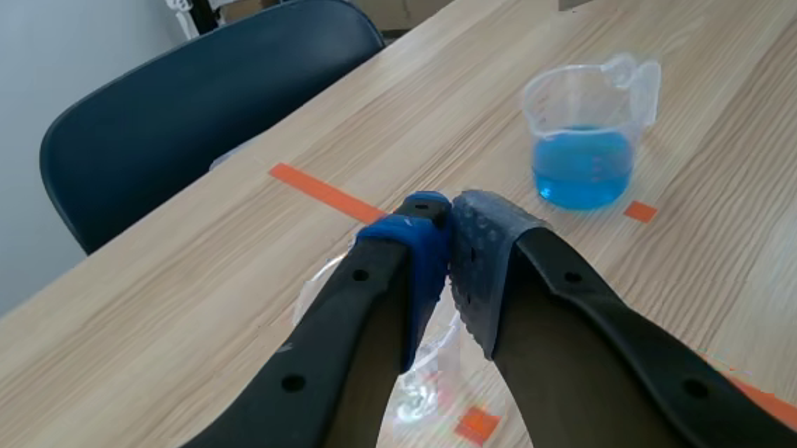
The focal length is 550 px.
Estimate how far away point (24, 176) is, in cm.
143.6
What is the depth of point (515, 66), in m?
0.629
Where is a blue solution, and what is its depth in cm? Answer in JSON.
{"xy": [584, 163], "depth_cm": 40.8}
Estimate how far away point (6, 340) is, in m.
0.462
